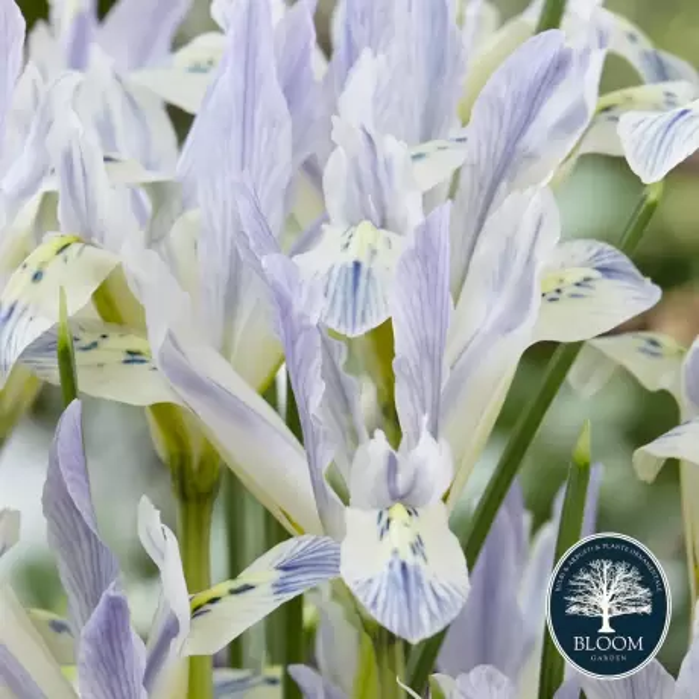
Find the true width of the upright petal located at (494, 321). In cm, please. Format: JSON
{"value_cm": 1.1}

Looking at this picture, how long is the upright petal located at (494, 321)? In cm, please. Format: JSON
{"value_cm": 4.5}

What's the depth to the upright petal located at (494, 321)? In cm, please. Format: JSON
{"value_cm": 23.2}

